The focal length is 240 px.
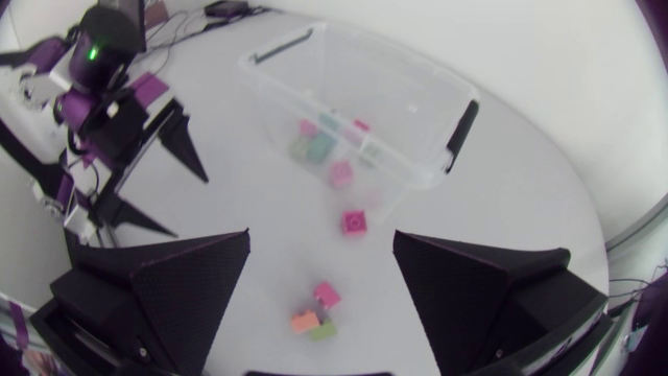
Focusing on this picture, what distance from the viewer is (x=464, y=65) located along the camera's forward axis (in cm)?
55.6

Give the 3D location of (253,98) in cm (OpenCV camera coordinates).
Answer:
(-16.1, -17.4, 49.9)

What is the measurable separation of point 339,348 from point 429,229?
0.221m

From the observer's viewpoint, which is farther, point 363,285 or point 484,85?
point 484,85

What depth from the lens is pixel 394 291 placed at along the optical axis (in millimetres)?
291

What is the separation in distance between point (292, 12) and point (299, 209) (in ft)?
2.826

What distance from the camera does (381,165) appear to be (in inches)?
7.91

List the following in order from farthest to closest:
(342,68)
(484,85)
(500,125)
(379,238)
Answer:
(484,85), (500,125), (342,68), (379,238)

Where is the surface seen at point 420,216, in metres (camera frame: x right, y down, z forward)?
(0.151, 0.064, 0.351)

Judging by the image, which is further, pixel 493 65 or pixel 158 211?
pixel 493 65

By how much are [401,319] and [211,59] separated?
31.87 inches

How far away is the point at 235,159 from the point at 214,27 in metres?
0.762

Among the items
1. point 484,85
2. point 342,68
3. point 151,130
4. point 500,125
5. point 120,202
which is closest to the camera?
point 120,202

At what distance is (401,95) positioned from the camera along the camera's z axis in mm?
337

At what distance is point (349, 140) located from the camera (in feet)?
0.700

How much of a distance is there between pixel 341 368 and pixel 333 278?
13.1cm

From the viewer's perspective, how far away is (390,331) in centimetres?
26.0

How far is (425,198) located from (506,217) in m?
0.180

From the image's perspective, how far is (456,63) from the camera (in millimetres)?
571

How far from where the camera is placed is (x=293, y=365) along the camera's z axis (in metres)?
0.235

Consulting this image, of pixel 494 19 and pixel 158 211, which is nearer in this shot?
pixel 158 211

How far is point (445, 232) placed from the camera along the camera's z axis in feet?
1.103

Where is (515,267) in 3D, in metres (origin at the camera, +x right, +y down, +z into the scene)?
(0.044, 0.021, 0.038)
